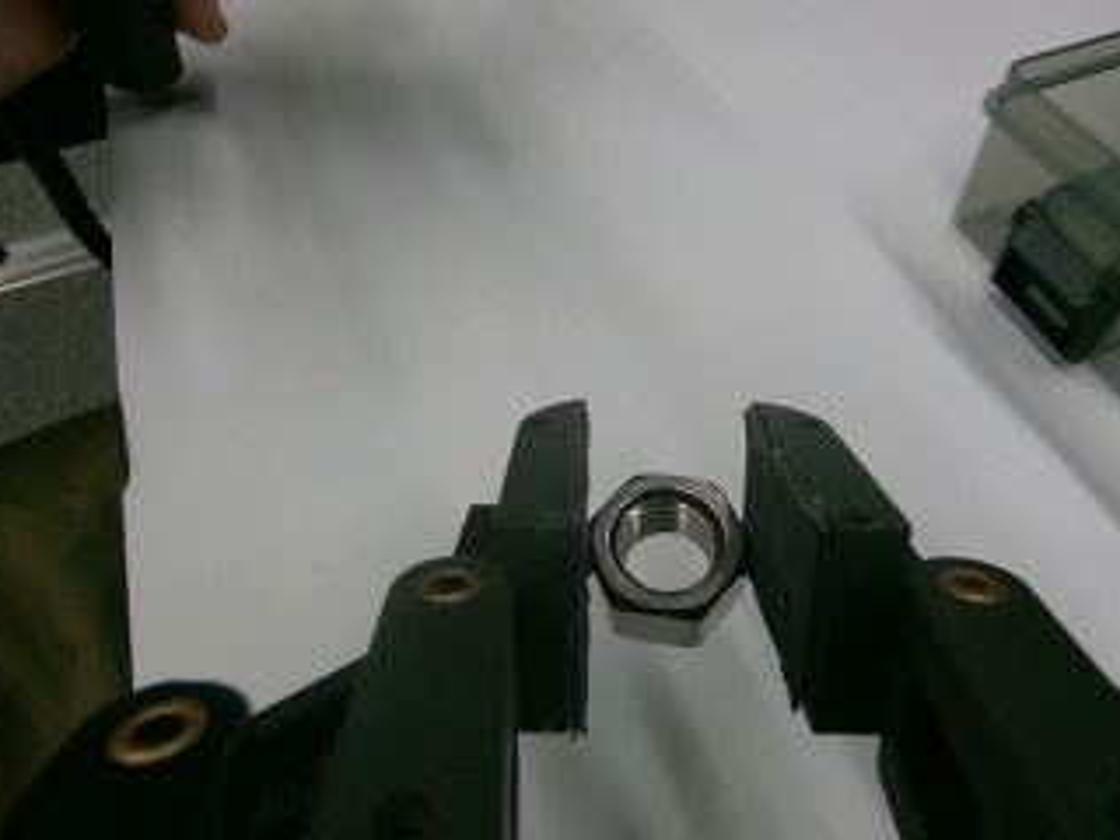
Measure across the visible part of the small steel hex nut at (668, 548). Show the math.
Actual size: about 2.0 cm
Endpoints: (668, 477), (668, 642)
Apparent size = 642 - 477 = 165 px
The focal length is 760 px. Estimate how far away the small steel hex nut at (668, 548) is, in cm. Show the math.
Depth = focal length * actual size / apparent size = 760 * 2.0 / 165 = 9.2 cm
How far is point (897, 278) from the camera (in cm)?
18.3
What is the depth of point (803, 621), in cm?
7.6
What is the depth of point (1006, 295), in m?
0.173
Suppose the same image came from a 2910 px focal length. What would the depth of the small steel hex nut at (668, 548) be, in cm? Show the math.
Depth = focal length * actual size / apparent size = 2910 * 2.0 / 165 = 35.3 cm
